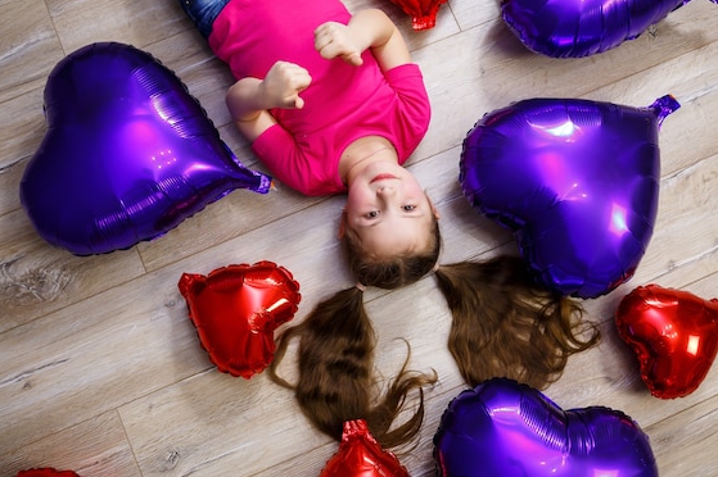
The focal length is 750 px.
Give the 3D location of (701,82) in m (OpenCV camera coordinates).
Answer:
(0.67, -0.31, 1.47)

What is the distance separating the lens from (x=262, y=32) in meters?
1.30

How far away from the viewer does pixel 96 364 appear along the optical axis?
1364 millimetres

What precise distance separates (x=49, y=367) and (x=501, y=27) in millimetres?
1055

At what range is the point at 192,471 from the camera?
1351 mm

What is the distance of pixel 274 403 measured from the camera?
137 centimetres

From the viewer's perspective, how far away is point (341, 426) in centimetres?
135

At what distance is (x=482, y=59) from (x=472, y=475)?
0.77 meters

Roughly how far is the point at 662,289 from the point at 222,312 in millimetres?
779

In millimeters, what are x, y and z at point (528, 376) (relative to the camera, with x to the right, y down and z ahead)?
(310, 253, 1381)

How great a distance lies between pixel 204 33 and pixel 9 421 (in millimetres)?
771

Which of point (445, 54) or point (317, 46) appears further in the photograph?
point (445, 54)

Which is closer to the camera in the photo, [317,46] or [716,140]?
[317,46]

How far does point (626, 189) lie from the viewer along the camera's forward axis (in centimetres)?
125

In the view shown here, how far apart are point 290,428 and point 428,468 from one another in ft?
0.85

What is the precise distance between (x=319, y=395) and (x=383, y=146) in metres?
0.46

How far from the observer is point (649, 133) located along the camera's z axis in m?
1.31

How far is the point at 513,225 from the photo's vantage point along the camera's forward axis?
4.31ft

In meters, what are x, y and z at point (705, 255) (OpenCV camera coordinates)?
(0.66, 0.03, 1.43)

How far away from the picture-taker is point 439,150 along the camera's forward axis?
1.43m
